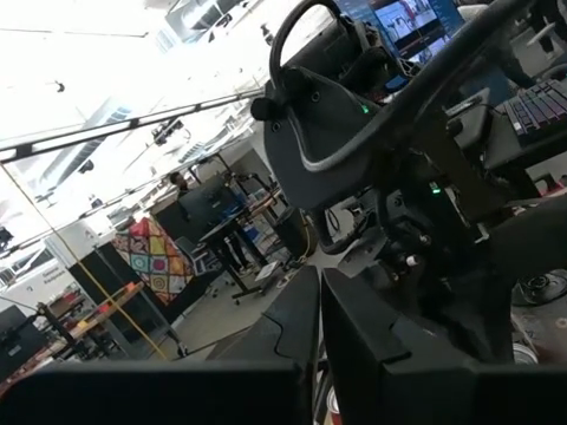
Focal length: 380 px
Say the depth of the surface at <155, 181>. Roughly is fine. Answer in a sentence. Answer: The camera is 536 cm from the surface at <155, 181>.
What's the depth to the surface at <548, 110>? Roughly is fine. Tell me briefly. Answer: 93 cm, roughly.
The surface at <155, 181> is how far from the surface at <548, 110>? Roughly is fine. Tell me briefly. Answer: Just about 506 cm.
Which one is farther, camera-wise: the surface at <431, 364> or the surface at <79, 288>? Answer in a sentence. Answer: My answer is the surface at <79, 288>.
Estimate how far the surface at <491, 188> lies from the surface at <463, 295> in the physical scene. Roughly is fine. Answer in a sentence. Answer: I get 48 cm.
